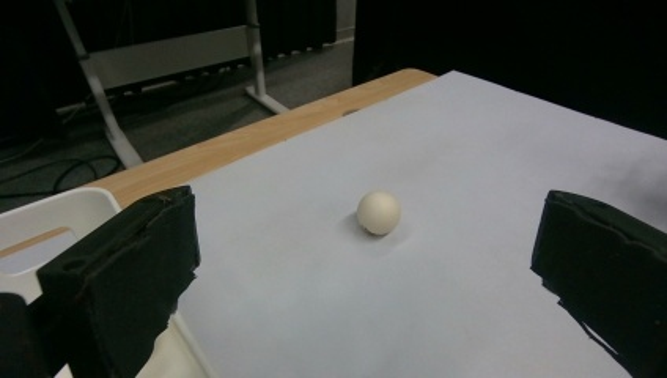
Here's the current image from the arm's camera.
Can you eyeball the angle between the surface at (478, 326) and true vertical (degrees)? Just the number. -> 90
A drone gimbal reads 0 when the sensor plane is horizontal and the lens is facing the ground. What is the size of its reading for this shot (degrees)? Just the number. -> 51
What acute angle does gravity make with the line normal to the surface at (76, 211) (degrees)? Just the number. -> 85
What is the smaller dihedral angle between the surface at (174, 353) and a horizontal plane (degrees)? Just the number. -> 22
